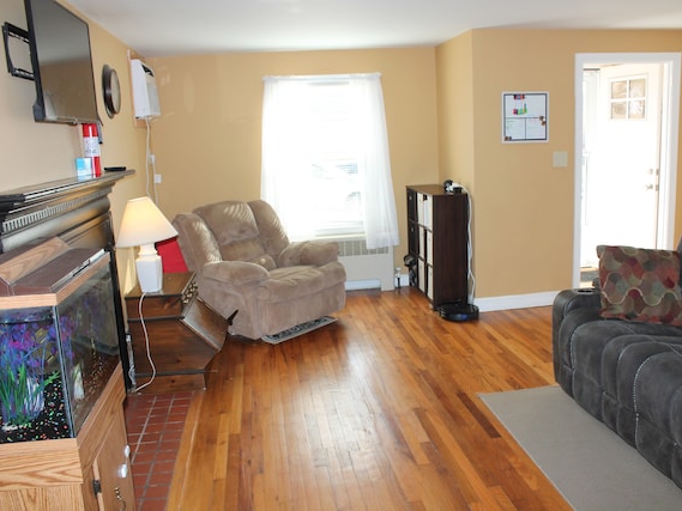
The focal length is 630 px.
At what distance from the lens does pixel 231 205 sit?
16.9 feet

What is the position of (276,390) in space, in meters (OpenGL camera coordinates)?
(-0.38, -0.80, -3.73)

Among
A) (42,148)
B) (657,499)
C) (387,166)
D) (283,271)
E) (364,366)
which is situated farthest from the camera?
(387,166)

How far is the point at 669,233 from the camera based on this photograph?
211 inches

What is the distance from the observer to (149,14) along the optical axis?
3769 mm

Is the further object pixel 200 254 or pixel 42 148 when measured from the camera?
pixel 200 254

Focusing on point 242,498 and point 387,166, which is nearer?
point 242,498

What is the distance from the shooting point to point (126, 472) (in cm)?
230

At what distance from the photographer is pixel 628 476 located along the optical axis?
257cm

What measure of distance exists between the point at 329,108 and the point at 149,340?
283 cm

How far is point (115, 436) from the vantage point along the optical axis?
217 cm

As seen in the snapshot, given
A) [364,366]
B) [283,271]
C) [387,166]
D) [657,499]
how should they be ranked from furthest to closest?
[387,166] → [283,271] → [364,366] → [657,499]

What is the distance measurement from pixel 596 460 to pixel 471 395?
86 centimetres

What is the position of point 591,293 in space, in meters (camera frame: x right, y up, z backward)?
(1.34, -0.20, -3.32)

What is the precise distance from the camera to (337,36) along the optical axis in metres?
4.87

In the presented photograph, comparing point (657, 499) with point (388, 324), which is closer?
point (657, 499)

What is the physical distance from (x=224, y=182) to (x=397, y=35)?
6.61 ft

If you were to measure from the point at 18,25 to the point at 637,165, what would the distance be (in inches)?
198

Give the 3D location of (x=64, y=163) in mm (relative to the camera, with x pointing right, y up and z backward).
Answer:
(-1366, 456, -3138)

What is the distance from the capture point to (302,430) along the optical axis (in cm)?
320

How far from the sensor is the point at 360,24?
438 cm

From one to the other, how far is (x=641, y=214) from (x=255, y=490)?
449 centimetres

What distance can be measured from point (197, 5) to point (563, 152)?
9.94 feet
